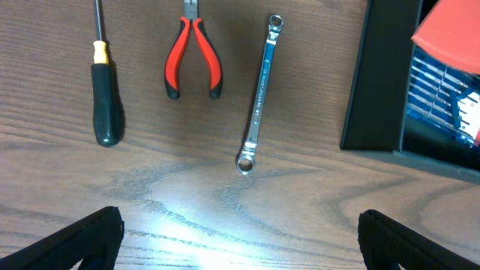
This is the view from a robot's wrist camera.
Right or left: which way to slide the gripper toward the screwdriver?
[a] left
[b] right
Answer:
a
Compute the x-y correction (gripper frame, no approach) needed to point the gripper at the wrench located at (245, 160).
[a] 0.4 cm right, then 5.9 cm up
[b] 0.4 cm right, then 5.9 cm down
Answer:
b
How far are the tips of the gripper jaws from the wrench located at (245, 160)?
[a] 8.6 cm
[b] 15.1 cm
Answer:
b
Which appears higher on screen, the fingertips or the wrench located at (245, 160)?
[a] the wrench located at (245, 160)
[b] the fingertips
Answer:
a
